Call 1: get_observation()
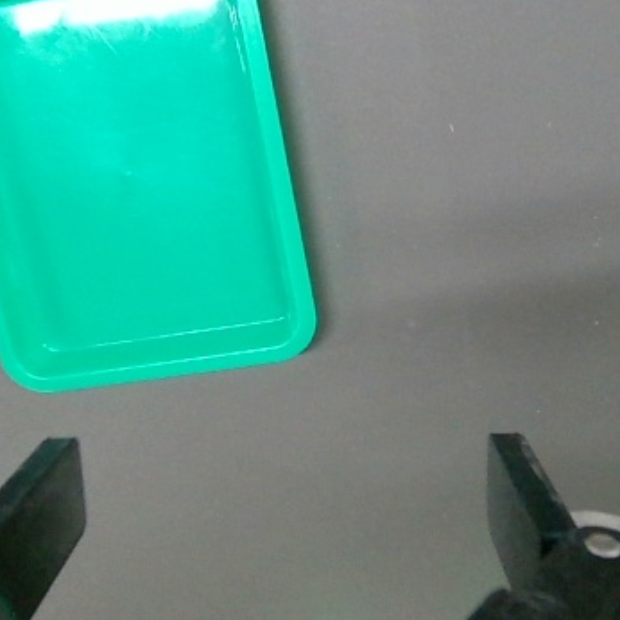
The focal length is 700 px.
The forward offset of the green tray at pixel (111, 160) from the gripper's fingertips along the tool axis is 39.0cm.
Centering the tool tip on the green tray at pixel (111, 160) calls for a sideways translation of 16.3cm to the left.
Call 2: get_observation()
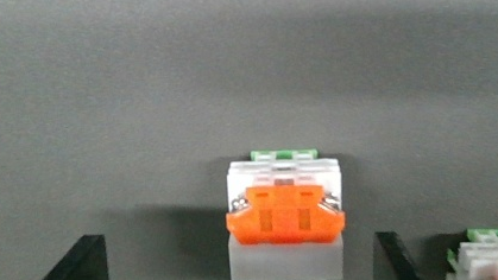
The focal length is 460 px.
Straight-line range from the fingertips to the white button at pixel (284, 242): 2.8cm.
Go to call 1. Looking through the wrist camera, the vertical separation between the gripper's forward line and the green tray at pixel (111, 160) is 7.5cm up.
